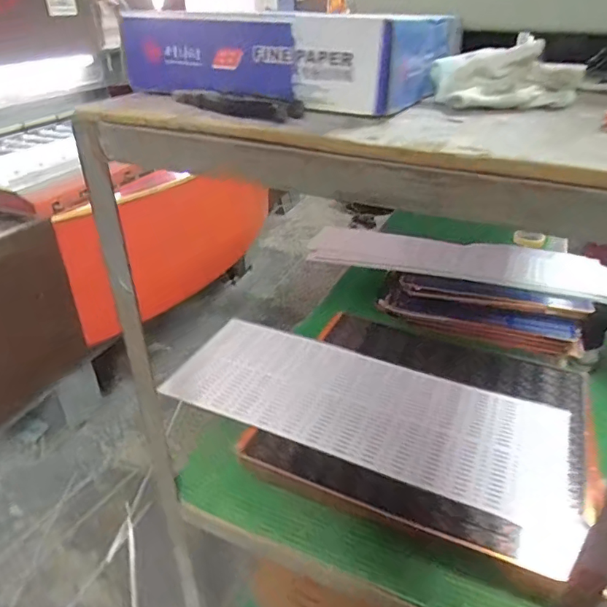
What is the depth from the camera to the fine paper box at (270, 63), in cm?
54.8
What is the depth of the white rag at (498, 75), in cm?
51.5
